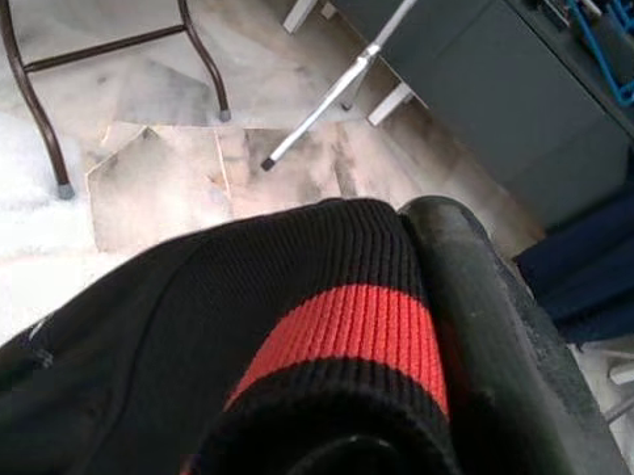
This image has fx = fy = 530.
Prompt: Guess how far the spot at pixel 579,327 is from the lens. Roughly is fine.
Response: About 49 in.

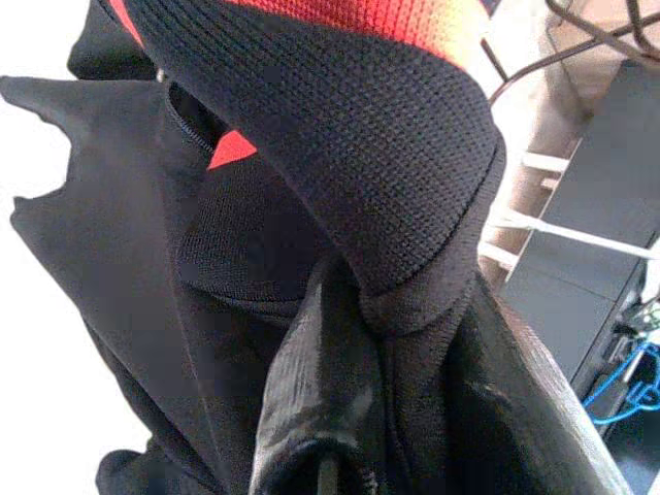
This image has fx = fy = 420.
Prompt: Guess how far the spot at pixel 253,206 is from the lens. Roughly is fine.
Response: About 4 in.

